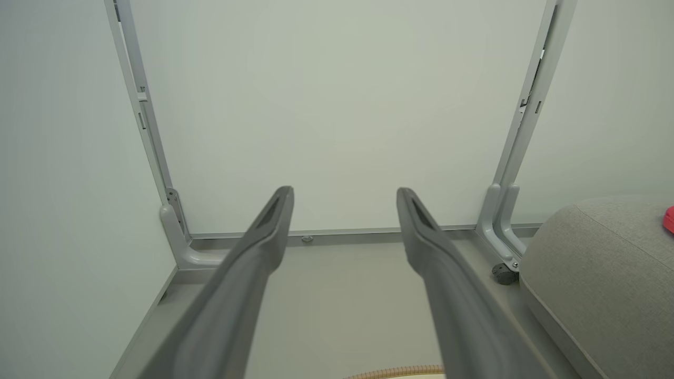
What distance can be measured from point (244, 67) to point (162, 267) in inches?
18.69

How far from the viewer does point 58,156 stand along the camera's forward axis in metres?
0.32

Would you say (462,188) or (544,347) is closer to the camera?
(544,347)

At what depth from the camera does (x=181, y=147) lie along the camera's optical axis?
61.6 centimetres

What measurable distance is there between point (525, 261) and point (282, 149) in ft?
2.08

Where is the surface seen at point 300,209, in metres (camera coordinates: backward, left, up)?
(-0.736, 0.106, -0.075)

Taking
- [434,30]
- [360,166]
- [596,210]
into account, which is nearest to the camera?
[596,210]

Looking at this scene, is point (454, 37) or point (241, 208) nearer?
point (454, 37)

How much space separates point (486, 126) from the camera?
2.271 feet

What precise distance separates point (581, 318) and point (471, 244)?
0.41 m

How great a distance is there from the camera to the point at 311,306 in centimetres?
63.3

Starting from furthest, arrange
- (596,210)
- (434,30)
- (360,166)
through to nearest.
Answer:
(360,166) > (434,30) > (596,210)

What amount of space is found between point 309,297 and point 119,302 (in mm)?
388

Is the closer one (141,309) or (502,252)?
(141,309)

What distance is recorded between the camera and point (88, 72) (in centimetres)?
35.9

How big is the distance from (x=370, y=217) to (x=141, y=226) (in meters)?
0.56

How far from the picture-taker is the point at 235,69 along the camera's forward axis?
555 millimetres

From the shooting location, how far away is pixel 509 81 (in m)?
0.64

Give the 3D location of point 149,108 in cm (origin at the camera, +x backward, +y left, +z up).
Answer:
(-55.8, 41.5, 16.5)

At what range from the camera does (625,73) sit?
2.130 ft

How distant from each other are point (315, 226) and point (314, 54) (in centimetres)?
46.3

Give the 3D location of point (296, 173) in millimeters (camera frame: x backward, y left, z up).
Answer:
(-689, 109, 23)

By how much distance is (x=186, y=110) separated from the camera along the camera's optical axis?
1.902 feet
